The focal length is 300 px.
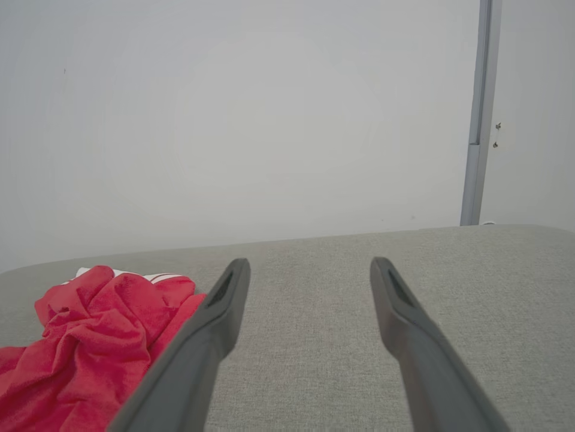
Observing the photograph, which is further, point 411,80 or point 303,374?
point 411,80

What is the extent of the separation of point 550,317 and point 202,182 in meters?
0.62

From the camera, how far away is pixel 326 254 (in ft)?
1.40

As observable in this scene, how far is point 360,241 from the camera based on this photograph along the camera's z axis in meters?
0.45

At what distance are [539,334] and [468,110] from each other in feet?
1.43

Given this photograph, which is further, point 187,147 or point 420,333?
point 187,147

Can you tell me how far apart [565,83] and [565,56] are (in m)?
0.05

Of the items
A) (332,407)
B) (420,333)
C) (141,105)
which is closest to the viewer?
(420,333)

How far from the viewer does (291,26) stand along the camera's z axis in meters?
0.52

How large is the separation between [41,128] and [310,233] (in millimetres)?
629

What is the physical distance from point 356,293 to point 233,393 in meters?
0.16

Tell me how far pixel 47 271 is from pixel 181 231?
260mm

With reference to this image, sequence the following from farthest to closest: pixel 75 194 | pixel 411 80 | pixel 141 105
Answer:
pixel 75 194 → pixel 141 105 → pixel 411 80

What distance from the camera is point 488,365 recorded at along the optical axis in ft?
0.76

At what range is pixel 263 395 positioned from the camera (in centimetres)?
24.0

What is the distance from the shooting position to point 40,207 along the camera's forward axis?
2.461 feet

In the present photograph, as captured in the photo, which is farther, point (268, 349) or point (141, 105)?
point (141, 105)

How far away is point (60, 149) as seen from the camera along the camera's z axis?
2.212 feet

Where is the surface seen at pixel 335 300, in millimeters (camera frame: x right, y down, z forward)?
(54, 93, 327)

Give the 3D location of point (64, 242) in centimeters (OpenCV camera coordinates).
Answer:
(-57.2, 6.7, 78.7)

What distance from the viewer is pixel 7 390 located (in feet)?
0.67

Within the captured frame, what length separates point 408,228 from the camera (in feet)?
2.13

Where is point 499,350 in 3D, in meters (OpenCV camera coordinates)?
(0.180, 0.114, 0.240)
